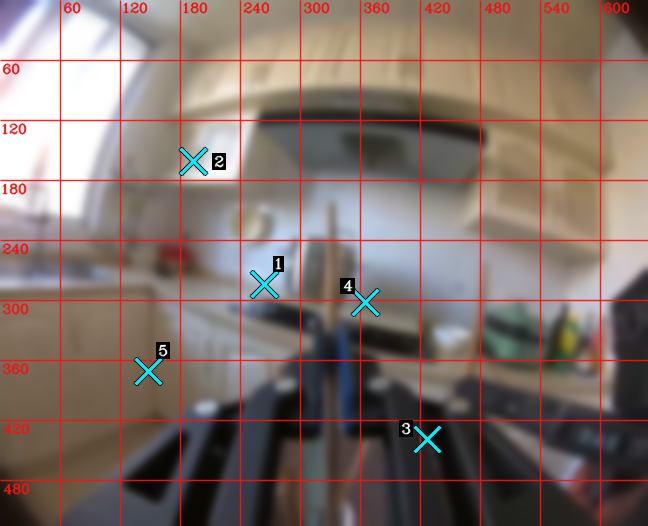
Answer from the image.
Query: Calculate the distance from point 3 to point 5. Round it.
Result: That's roughly 4 ft.
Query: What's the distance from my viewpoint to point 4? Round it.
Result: It's roughly 4 ft from the lens.
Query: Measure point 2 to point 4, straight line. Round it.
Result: About 4 ft apart.
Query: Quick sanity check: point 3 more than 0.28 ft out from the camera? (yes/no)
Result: no
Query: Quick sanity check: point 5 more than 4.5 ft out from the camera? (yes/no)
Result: no
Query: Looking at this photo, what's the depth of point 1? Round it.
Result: 5 ft from the camera.
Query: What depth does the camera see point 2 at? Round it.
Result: Close to 4 ft.
